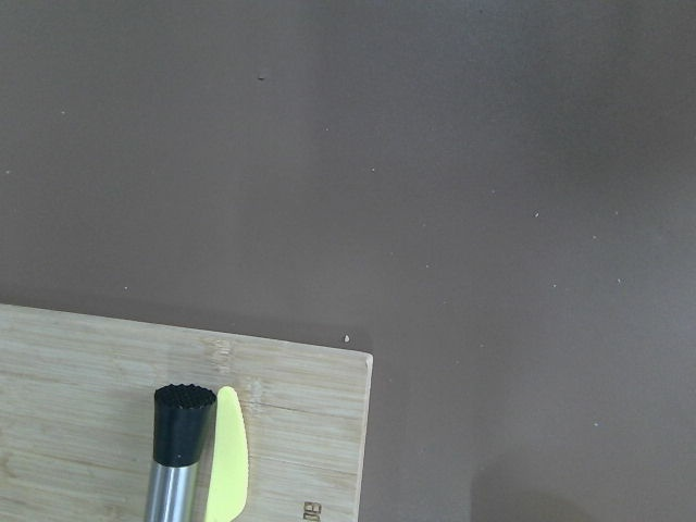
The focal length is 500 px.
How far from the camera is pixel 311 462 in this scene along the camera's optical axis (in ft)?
0.925

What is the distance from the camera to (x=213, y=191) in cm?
30.3

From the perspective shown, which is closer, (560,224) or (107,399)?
(560,224)

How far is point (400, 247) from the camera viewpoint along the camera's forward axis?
0.940 feet

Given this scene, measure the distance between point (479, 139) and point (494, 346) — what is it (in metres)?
0.115

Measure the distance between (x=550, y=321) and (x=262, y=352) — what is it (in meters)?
0.161

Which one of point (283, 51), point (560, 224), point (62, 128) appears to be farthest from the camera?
point (62, 128)

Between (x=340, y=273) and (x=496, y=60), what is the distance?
0.479ft

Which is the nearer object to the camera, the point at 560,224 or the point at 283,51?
the point at 560,224

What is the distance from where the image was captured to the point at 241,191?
300 mm

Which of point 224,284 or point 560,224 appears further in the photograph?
point 224,284

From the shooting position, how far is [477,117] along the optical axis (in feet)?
0.911

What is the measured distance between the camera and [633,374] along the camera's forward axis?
10.62 inches

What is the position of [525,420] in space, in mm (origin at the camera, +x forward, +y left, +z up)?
(279, -98, -89)

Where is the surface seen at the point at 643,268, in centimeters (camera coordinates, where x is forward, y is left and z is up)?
(26.7, -15.6, -0.5)

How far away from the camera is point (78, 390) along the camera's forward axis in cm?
30.4

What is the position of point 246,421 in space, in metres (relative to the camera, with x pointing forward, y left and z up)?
(0.287, 0.059, -0.092)

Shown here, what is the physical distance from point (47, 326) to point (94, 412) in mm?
60

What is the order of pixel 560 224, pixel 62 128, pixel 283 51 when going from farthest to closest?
pixel 62 128
pixel 283 51
pixel 560 224

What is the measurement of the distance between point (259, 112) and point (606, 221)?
8.02 inches

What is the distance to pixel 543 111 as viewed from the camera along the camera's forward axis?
27.2 cm

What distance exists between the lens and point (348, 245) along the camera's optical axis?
29.1 centimetres

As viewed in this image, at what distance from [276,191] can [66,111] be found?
0.483 ft
